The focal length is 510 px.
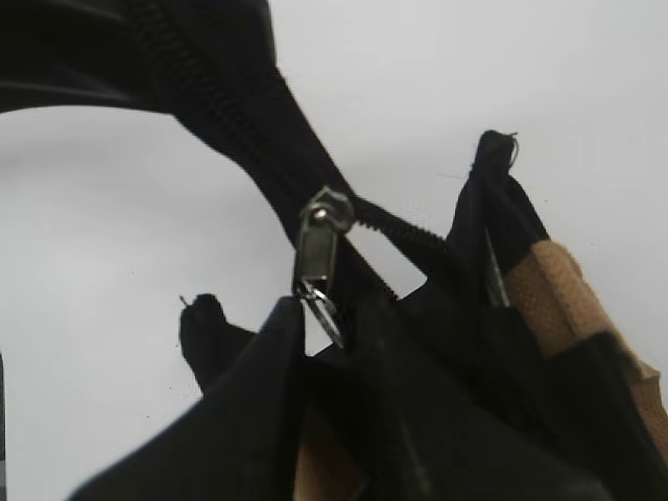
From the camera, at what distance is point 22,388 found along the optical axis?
12.60 inches

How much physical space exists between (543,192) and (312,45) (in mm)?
218

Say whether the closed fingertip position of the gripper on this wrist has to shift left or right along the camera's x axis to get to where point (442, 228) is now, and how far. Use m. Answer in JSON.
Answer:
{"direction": "right", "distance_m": 0.069}

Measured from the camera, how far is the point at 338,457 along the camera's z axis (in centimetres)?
11.5

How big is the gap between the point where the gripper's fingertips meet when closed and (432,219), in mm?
225

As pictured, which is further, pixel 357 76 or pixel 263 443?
pixel 357 76

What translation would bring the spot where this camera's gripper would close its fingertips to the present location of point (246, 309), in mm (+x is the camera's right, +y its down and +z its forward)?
(-55, 24, 203)

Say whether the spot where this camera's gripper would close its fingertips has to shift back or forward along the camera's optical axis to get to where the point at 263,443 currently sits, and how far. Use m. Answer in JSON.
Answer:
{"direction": "back", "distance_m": 0.055}

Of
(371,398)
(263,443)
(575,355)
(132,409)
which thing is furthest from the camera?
(132,409)

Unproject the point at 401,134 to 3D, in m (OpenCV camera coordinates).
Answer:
(0.047, -0.070, 0.369)

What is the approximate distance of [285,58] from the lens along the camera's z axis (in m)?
0.419

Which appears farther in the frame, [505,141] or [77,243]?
[77,243]

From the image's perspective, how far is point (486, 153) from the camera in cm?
15.0

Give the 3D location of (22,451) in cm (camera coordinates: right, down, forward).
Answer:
(-18.4, 12.9, 30.2)

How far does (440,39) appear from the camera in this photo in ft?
1.328

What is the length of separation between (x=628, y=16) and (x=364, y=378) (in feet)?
1.327

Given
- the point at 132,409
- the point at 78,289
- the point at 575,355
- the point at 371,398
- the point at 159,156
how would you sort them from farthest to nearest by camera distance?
the point at 159,156, the point at 78,289, the point at 132,409, the point at 575,355, the point at 371,398

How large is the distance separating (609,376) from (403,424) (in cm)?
8.0

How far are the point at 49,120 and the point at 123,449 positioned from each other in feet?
0.901

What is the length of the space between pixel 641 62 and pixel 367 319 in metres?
0.365

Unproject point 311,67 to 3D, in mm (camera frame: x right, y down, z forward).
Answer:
(-20, -131, 410)

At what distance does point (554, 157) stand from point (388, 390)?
30.6 cm

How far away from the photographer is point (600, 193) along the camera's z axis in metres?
0.326

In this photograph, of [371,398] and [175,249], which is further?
[175,249]

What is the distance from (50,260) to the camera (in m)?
0.360

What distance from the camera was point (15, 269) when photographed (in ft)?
1.184

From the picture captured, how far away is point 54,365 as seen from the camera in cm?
32.5
